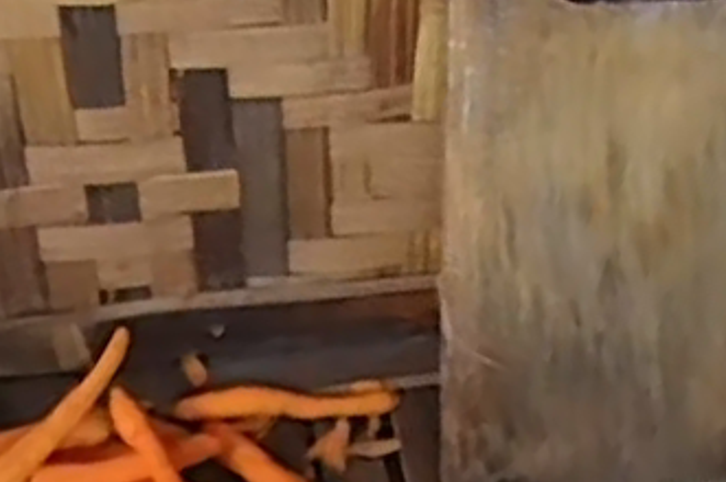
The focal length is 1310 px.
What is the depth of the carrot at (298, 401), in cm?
61.7
